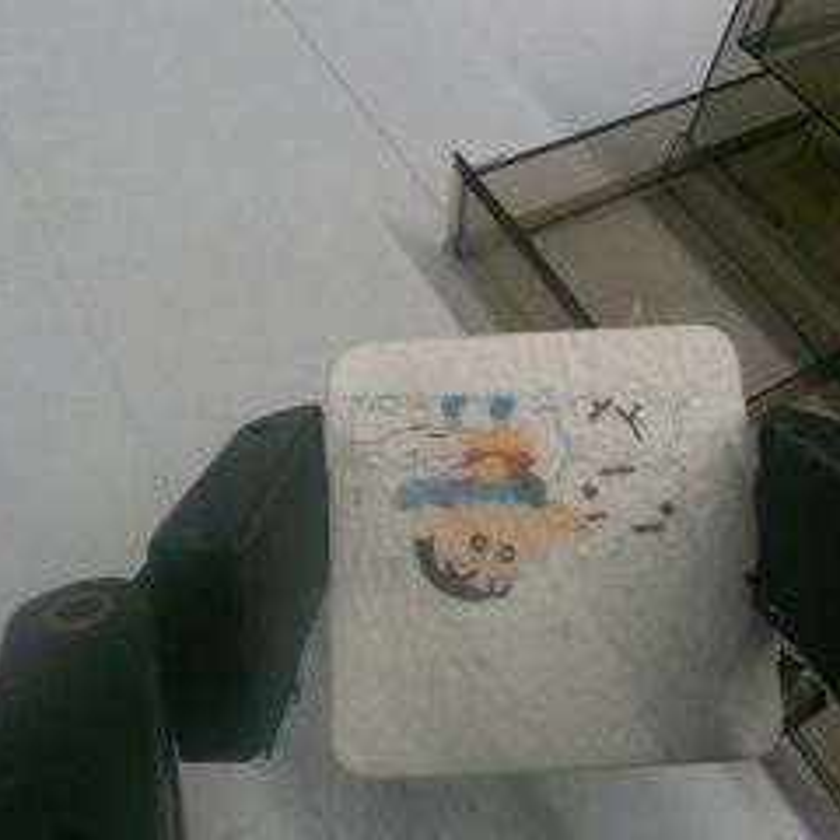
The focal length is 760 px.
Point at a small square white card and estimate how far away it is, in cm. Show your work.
Position in the image: (554, 642)
Endpoints: (538, 333), (558, 763)
Span in the image = √((558 − 538)² + (763 − 333)²) = 430 px
Actual span ≈ 4.9 cm
Distance from the camera = focal length × actual span ÷ span in the image = 760 × 4.9 ÷ 430 = 8.7 cm
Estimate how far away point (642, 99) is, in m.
0.23
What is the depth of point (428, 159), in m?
0.21
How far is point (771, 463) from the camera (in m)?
0.09
